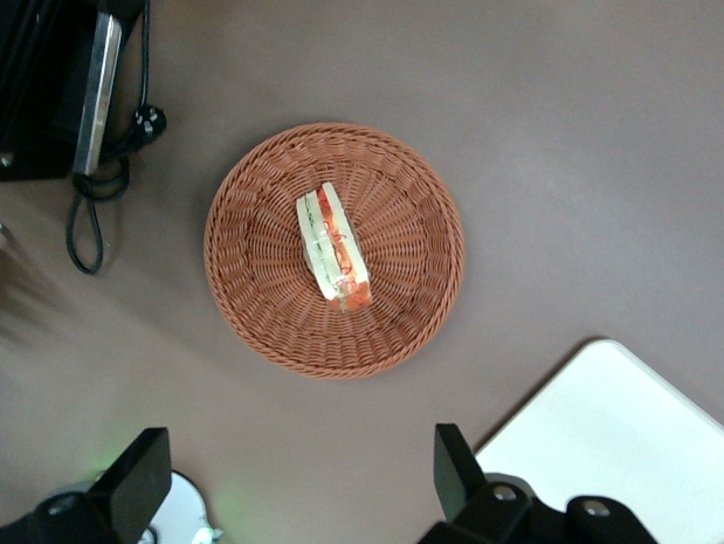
<question>From the tray at [614, 434], how far is the basket at [254, 294]? Report lengths in mm.</question>
<answer>512 mm</answer>
<question>Tell me the distance from the camera to the tray at [614, 434]. Report lengths in mm.</question>
<answer>603 mm</answer>
<question>Tell which is farther away: the basket at [254, 294] or the sandwich at [331, 246].</question>
<answer>The basket</answer>
<question>Say how far the sandwich at [331, 246] is from the spot at [648, 442]. Report lengths in mm.</question>
<answer>508 mm</answer>
<question>How far is the spot at [344, 95] located from the spot at [426, 261]? Report lengths in mm.</question>
<answer>215 mm</answer>
<question>Looking at this photo, is the spot at [374, 139] farther from the camera than the spot at [595, 419]? Reply YES or NO.</question>
<answer>NO</answer>
